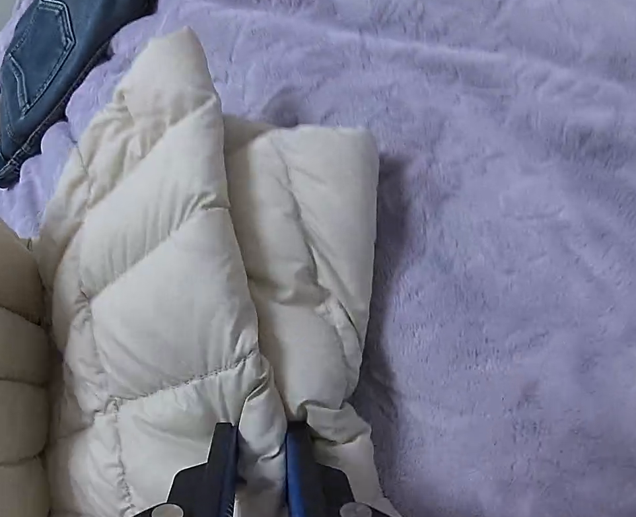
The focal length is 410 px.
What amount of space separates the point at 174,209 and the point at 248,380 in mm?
62

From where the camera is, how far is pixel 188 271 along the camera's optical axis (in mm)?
122

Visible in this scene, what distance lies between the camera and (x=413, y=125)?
6.00 inches

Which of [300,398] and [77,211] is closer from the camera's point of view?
[300,398]

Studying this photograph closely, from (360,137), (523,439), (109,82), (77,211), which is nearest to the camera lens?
(523,439)

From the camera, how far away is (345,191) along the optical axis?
13.2cm

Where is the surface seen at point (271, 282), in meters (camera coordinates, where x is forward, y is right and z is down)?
(0.128, -0.015, 0.008)

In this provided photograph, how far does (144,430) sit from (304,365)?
6.8 centimetres

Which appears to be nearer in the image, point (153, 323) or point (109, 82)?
point (153, 323)

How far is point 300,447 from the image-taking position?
10.0 centimetres

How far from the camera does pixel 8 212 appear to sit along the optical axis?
43.7 cm

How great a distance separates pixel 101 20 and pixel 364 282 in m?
0.357

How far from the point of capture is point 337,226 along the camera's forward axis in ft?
0.430

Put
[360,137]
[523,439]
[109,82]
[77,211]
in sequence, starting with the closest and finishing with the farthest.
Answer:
[523,439] → [360,137] → [77,211] → [109,82]

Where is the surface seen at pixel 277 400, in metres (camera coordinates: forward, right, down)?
(0.111, -0.011, 0.041)

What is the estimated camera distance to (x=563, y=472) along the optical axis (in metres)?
0.101

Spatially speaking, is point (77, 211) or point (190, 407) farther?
point (77, 211)

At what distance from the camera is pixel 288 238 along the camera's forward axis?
0.431 feet

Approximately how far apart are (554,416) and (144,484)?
14.7 cm

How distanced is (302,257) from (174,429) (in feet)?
0.238

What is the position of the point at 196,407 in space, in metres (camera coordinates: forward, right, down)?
(0.117, -0.038, 0.046)

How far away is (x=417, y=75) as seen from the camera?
0.519 feet
